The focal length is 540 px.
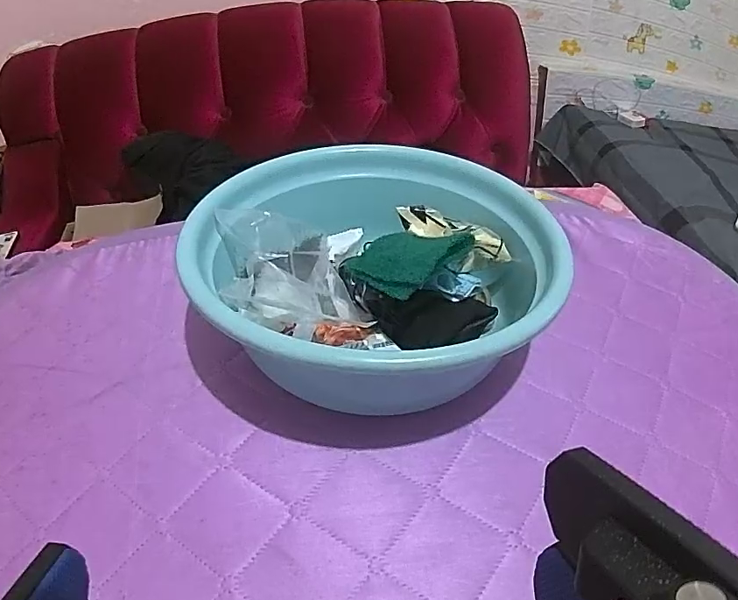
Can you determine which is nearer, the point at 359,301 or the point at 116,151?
the point at 359,301

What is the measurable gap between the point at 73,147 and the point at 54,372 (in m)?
0.88

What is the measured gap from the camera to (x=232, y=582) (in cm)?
26.4

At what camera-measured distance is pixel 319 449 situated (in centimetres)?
33.8

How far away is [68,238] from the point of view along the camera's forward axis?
1027 mm

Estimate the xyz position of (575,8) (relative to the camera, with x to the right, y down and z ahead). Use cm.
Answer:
(58.9, -83.3, 127.3)

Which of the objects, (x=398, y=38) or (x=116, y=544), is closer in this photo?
(x=116, y=544)

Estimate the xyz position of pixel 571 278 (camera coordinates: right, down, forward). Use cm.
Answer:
(13.1, -1.8, 33.2)

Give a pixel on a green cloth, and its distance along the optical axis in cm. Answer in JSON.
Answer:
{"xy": [404, 264], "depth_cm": 35.1}

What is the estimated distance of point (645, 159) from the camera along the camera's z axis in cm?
118.9

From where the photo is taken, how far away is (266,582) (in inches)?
10.47

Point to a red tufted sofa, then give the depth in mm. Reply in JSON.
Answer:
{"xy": [299, 76], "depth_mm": 1124}

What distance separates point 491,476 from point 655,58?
1.62m

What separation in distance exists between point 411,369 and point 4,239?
3.201ft

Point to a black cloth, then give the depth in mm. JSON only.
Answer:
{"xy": [439, 323], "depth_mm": 373}

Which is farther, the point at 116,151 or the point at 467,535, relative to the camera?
the point at 116,151

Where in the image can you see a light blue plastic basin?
(361, 387)

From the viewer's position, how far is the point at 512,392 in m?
0.38

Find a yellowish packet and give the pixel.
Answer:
(460, 223)

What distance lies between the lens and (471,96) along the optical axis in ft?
3.98

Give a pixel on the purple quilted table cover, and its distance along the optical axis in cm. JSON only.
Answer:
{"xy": [159, 470], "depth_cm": 31.7}

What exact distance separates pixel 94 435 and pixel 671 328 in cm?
48.0

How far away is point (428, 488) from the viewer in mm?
318
